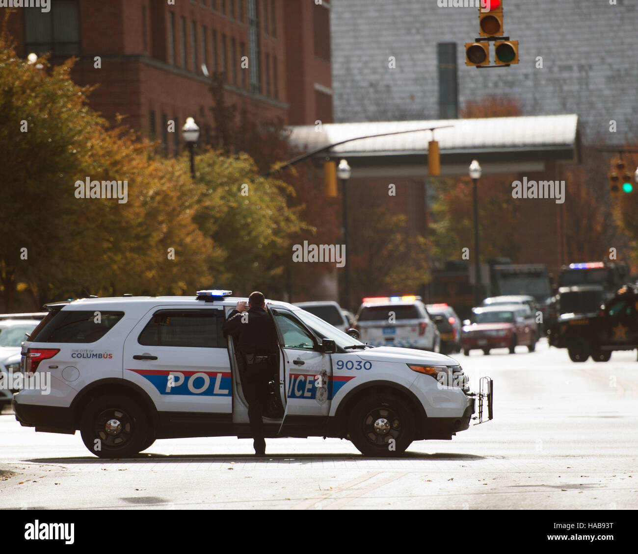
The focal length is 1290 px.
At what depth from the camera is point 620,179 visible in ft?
130

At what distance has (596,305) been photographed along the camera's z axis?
42031mm

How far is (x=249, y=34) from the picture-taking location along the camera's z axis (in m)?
69.7

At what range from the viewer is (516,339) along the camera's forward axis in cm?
4284

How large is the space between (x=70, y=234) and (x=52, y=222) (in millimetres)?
546

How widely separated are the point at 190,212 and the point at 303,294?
3681 centimetres

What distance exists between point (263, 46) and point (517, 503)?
6387cm

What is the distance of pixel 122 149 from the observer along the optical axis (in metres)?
30.6

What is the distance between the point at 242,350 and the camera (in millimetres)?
13180

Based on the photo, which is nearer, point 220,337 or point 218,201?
point 220,337

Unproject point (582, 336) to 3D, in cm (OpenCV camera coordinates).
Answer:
(682, 153, 3341)

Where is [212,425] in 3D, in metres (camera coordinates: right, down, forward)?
(-1.10, 1.54, 13.39)

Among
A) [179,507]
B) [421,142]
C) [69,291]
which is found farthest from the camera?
[421,142]

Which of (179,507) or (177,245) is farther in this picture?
(177,245)

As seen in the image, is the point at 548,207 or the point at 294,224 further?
the point at 548,207

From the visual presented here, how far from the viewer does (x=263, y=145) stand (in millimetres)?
48781

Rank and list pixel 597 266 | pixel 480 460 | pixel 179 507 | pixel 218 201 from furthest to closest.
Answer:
pixel 597 266 > pixel 218 201 > pixel 480 460 > pixel 179 507

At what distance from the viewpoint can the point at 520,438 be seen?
15523 millimetres

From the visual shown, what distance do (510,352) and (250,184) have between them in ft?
33.5

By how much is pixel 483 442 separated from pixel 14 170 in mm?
14857

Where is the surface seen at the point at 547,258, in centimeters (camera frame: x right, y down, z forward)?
(1353, -112, 7638)

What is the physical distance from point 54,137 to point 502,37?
14.0m

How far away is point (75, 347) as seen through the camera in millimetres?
13617
